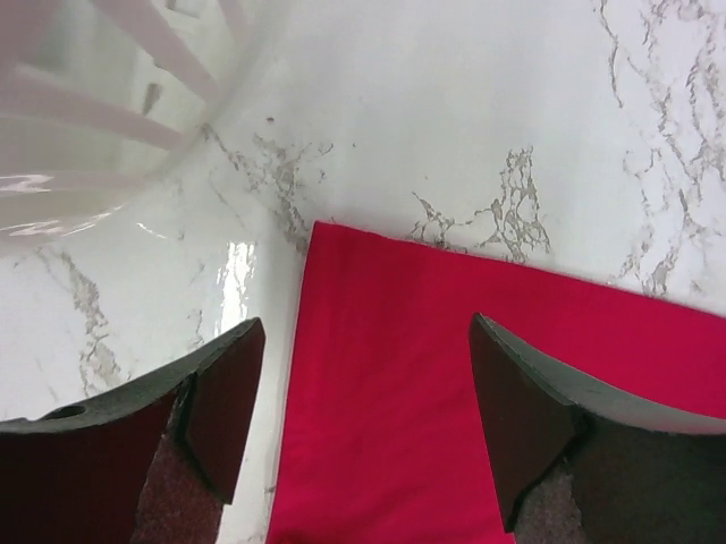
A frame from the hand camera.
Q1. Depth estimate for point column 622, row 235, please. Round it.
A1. I'd estimate 21 centimetres.

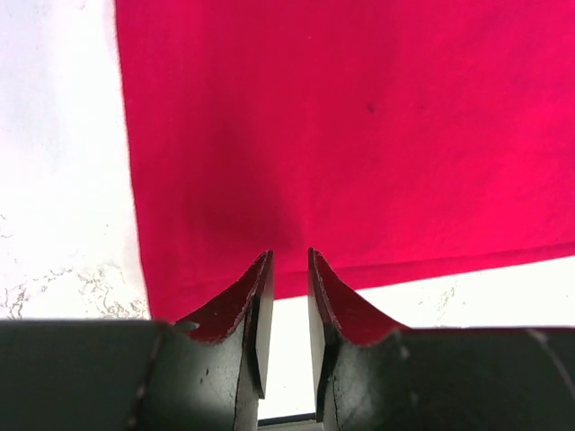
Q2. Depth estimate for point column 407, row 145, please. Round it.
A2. I'd estimate 15 centimetres.

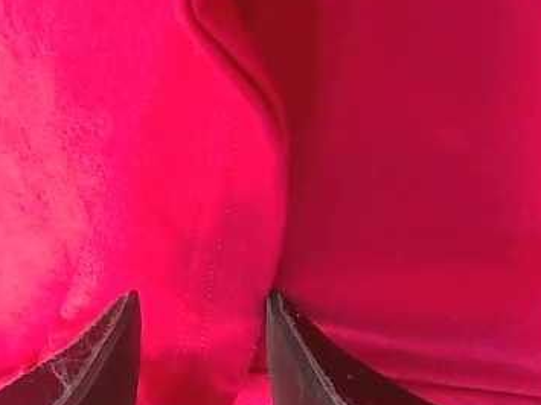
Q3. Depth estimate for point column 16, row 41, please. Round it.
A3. I'd estimate 15 centimetres.

